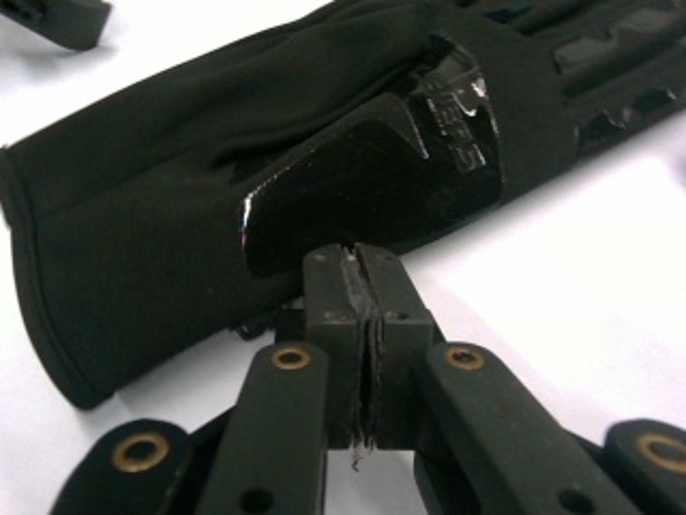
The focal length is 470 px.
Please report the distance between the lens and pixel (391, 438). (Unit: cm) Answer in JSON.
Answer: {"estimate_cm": 7.6}
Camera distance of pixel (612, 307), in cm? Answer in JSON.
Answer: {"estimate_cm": 11.2}
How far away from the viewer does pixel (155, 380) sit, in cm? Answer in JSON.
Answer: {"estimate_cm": 9.7}
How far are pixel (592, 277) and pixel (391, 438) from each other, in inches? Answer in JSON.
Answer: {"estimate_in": 2.8}
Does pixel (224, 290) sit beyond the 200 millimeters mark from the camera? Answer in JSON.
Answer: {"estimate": false}
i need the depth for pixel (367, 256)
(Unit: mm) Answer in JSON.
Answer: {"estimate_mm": 92}
